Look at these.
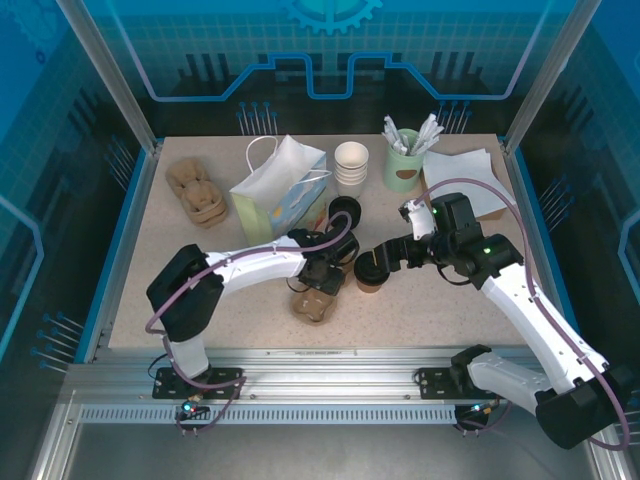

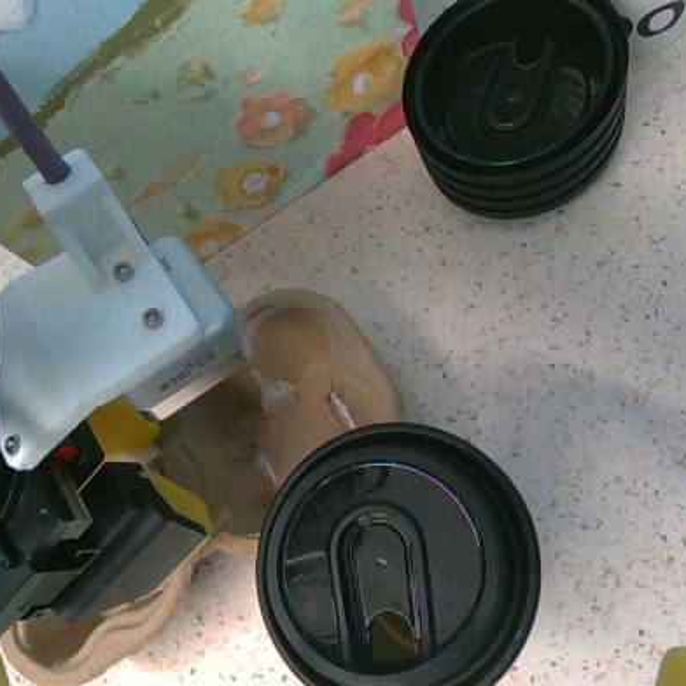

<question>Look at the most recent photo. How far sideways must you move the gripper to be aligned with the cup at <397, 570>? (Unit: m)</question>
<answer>Right: 0.021 meters.</answer>
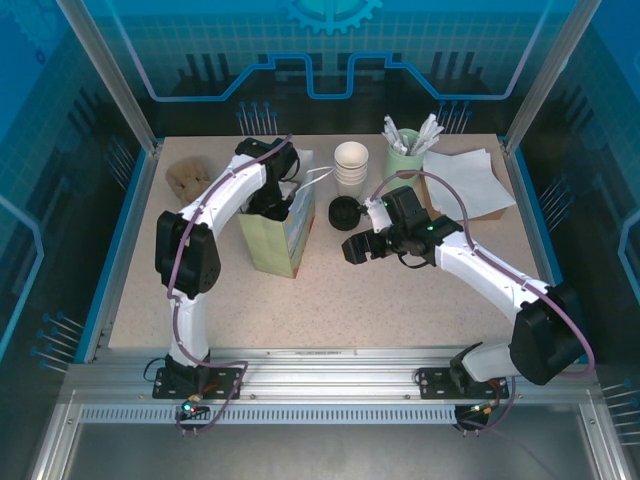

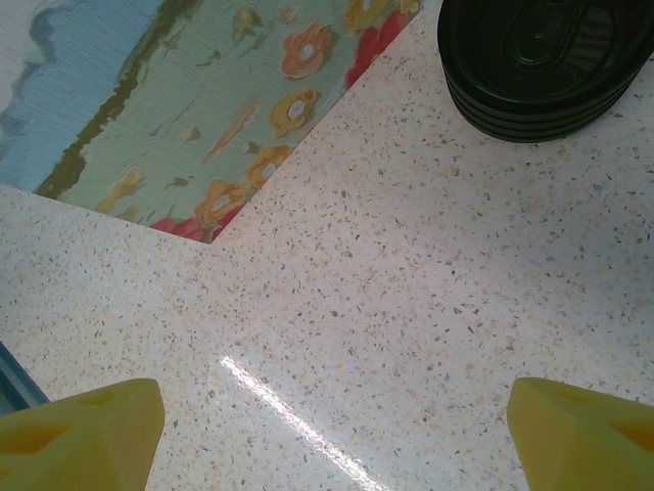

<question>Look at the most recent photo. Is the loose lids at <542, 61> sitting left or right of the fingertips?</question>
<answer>Right.</answer>
